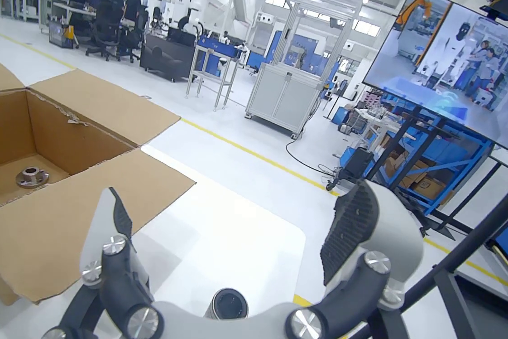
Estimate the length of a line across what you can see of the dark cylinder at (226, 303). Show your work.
True size ≈ 5.1 cm
Edges: (209, 303), (247, 303)
Size in pixels = 247 − 209 = 38 px
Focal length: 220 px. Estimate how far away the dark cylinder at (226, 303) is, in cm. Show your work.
Distance = focal length × true size ÷ size in pixels = 220 × 5.1 ÷ 38 = 29.5 cm
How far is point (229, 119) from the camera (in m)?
3.15
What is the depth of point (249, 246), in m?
0.47
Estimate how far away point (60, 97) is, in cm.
41.3
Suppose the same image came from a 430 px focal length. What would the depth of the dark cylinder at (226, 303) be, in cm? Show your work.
Distance = focal length × true size ÷ size in pixels = 430 × 5.1 ÷ 38 = 57.7 cm
